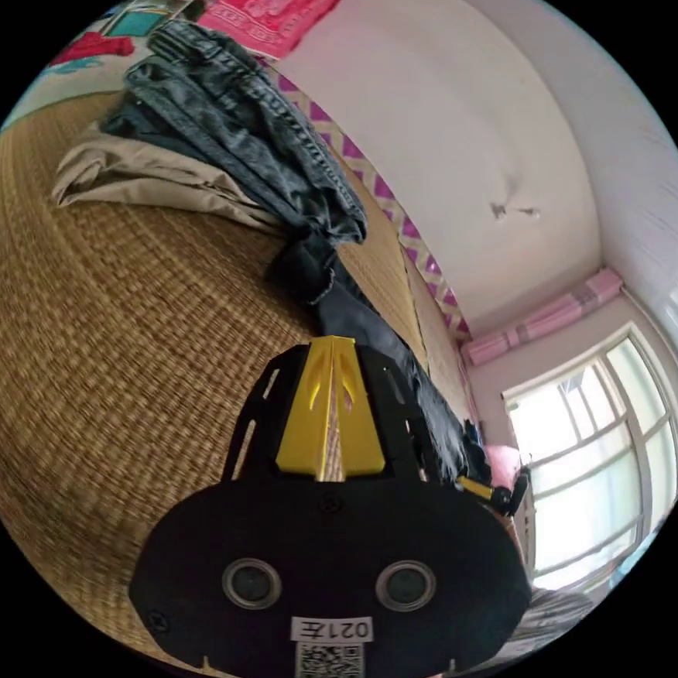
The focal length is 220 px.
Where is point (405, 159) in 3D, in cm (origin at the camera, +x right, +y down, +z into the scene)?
(54.3, -145.1, 136.0)

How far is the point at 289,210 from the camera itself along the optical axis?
24.0cm

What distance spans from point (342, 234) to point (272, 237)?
10.2 centimetres

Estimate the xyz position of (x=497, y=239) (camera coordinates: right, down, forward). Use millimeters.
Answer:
(1505, -932, 1618)

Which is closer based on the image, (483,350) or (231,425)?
(231,425)

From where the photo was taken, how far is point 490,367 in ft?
6.618

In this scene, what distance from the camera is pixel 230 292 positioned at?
0.621 ft

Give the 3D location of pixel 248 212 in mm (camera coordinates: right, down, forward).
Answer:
(-111, -156, 230)

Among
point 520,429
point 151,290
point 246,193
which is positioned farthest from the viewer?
point 520,429

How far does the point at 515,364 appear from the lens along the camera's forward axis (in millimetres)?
1822

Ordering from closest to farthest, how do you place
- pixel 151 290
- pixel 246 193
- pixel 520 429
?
pixel 151 290 → pixel 246 193 → pixel 520 429

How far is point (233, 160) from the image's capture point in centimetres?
16.2

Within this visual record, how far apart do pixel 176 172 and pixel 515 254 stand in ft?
8.313

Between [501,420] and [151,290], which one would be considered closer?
[151,290]

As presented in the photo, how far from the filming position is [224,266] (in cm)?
19.4

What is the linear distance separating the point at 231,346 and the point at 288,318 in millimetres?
82

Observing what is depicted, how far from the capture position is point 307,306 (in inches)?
10.68

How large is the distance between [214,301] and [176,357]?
6.4 centimetres

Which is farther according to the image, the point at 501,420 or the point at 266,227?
the point at 501,420

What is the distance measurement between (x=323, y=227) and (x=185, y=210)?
0.179 m

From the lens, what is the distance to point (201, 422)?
126 millimetres

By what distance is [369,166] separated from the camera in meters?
1.437

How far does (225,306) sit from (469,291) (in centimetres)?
238.4
